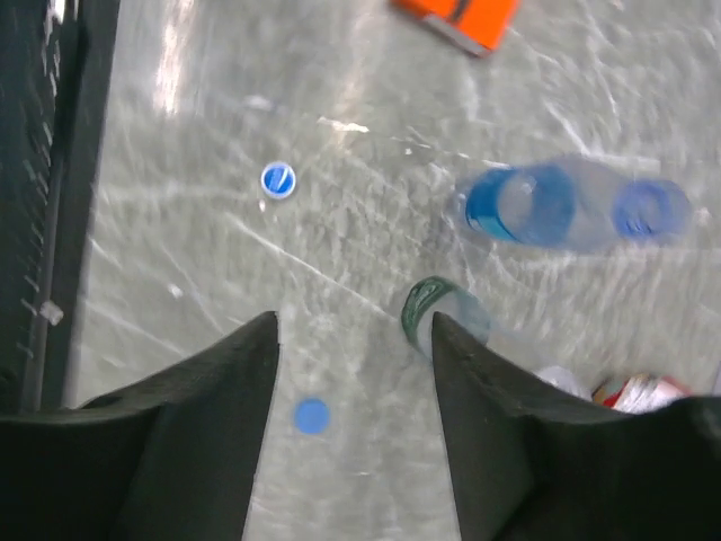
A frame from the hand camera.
Prompt: Teleop here, how wide is the blue-and-white cap near [278, 175] so I can set the jaws?
Response: About 0.029 m

